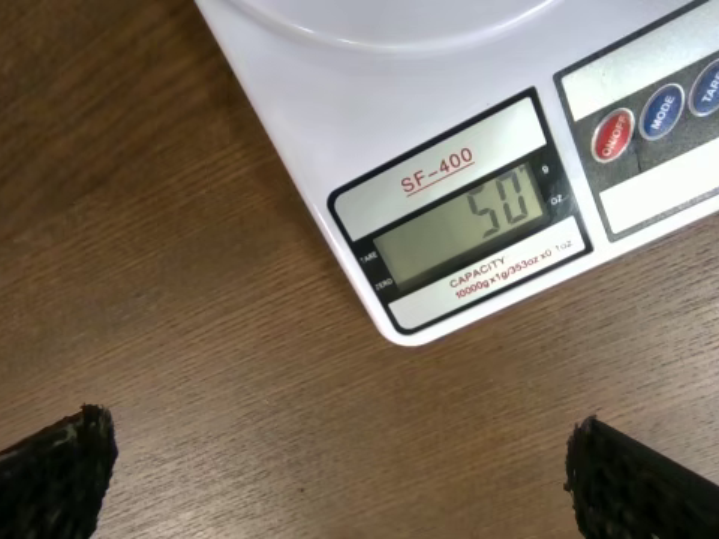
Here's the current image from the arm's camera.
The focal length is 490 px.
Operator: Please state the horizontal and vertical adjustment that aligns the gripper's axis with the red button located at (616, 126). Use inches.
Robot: Move 3.1 in to the right and 1.9 in up.
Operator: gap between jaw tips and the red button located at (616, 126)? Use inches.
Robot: 4.7 in, roughly.
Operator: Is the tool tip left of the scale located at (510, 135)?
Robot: Yes
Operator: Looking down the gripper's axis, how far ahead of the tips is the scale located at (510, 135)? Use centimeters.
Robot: About 7.4 cm.
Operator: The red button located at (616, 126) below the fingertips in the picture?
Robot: No.
